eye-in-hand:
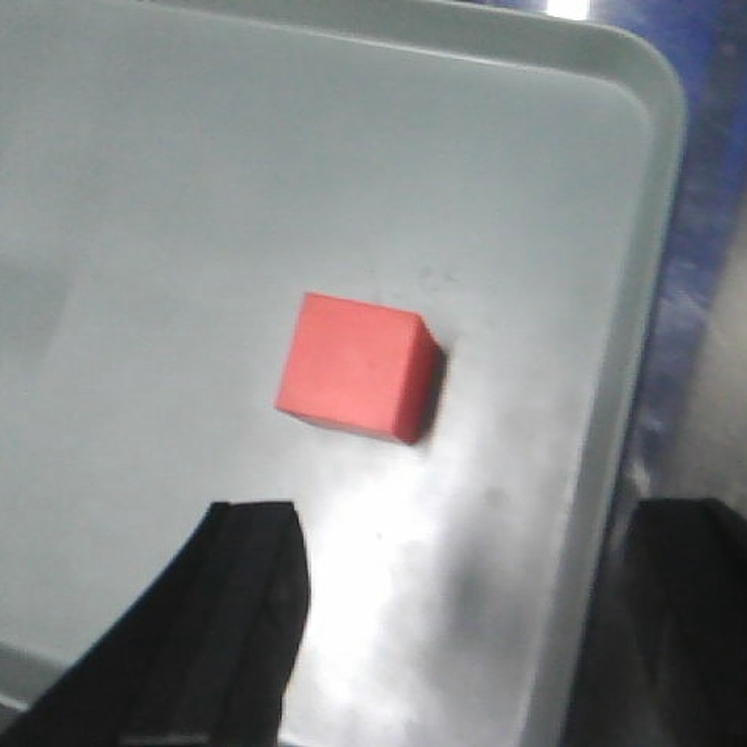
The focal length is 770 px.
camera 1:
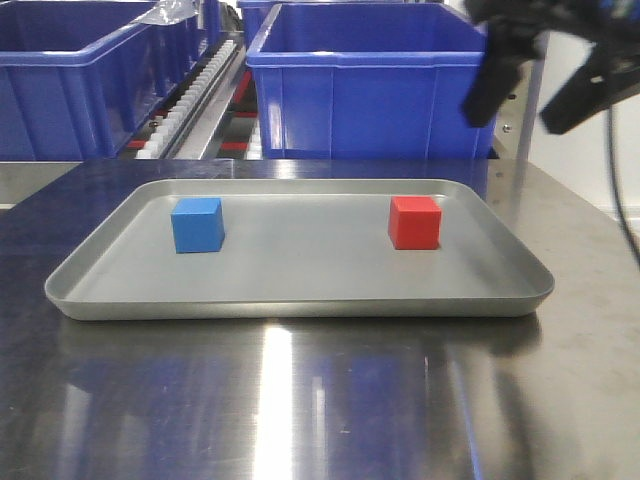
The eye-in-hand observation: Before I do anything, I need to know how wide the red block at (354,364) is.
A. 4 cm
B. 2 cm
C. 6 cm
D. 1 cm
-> A.
